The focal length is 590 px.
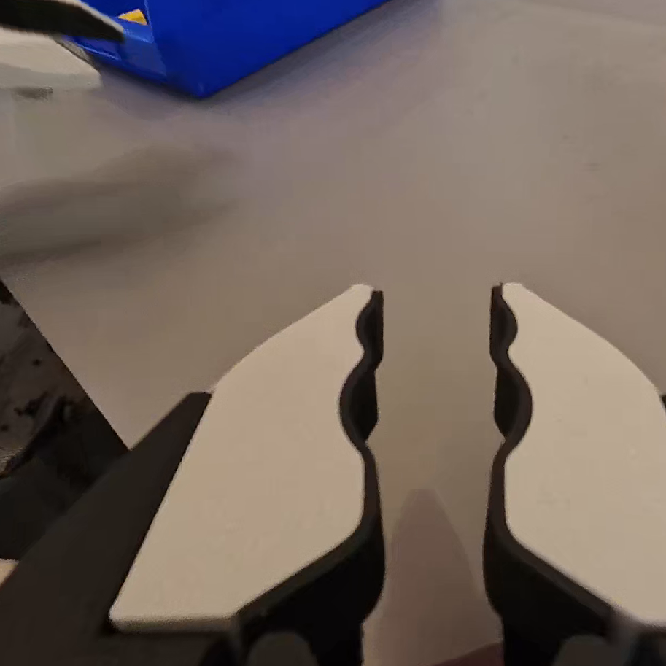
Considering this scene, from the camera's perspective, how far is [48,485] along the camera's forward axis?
41.0 centimetres

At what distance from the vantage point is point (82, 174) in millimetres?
415

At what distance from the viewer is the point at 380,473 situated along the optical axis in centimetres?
20.0

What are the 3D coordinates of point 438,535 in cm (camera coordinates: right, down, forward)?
(3.5, 6.3, 17.9)

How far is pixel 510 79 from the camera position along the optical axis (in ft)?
1.210

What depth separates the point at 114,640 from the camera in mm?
66

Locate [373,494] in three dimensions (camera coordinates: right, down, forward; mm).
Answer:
(6, 21, 77)

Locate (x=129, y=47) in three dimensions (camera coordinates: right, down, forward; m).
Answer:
(-0.133, -0.201, 0.446)

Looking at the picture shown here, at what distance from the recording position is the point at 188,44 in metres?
0.424

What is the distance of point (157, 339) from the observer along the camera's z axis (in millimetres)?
281

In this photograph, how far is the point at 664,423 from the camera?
0.080 meters

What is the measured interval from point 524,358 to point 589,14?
426 mm

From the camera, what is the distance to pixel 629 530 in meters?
0.066
